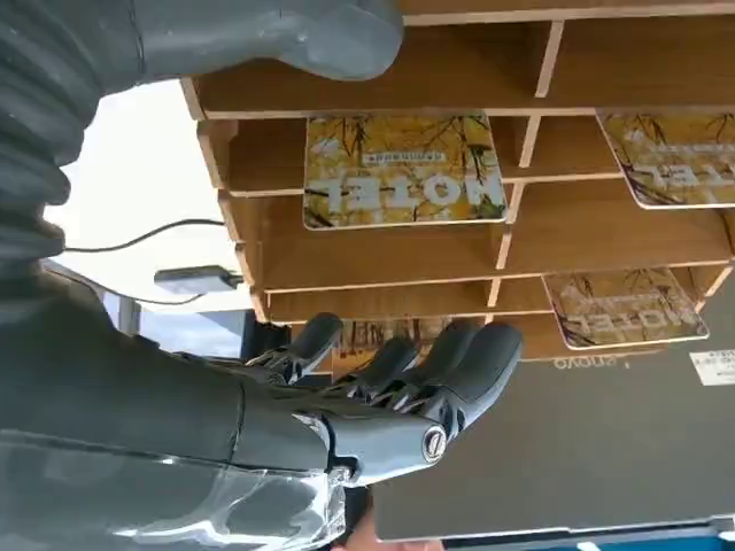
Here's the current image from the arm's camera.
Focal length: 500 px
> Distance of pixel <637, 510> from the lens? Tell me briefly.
Somewhere near 32.3 cm.
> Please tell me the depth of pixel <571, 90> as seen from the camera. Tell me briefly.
Approximately 14.7 cm.
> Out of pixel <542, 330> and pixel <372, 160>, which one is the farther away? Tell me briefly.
Pixel <542, 330> is the more distant one.
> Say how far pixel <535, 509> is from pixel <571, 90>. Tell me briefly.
I get 28.7 cm.
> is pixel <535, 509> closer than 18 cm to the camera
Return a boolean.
false
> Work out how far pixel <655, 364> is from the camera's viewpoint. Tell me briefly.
Roughly 38.7 cm.
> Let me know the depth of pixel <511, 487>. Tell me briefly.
About 33.9 cm from the camera.
